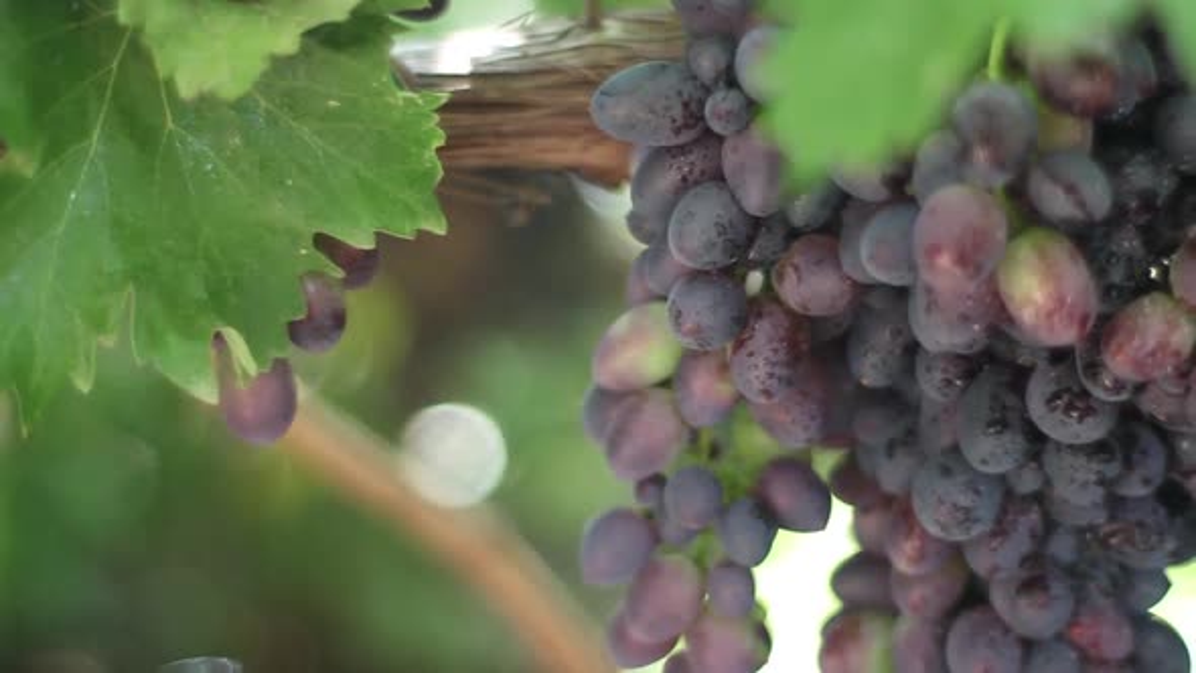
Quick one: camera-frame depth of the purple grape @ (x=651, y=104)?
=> about 47.9 cm
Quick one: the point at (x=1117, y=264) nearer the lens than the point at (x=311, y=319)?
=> yes
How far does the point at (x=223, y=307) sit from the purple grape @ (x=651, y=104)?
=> about 10.5 cm
